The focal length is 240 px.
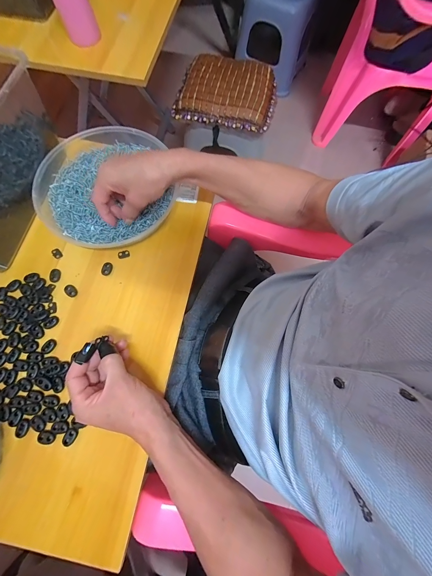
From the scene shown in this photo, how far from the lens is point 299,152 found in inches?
46.15

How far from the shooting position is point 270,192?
0.375m

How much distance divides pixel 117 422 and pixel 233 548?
0.176m

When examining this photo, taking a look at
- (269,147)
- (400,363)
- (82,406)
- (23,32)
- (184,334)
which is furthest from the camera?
(269,147)

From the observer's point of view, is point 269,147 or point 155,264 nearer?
point 155,264

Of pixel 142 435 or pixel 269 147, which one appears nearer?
pixel 142 435

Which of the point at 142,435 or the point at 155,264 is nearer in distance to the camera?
the point at 142,435

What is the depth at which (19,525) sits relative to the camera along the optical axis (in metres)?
0.303

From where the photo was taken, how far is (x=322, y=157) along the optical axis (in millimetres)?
1182

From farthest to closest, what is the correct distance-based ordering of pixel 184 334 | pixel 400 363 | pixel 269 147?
pixel 269 147, pixel 184 334, pixel 400 363

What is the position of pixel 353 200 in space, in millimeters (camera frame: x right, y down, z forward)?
(161, -103, 287)

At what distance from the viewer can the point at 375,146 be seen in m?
1.128

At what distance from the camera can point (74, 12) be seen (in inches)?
19.90

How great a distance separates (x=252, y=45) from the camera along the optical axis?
1.102m

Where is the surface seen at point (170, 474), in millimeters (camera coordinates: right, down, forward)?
(-50, 203, 267)

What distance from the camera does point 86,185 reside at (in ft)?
1.373

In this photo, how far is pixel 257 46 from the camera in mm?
1104

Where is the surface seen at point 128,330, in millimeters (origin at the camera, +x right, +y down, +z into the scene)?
(-130, 64, 366)

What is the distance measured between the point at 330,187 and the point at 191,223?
0.221m

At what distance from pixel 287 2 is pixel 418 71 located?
2.043ft

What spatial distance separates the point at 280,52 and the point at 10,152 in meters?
1.306

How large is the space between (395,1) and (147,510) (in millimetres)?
1271

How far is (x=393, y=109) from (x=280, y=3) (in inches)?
26.10
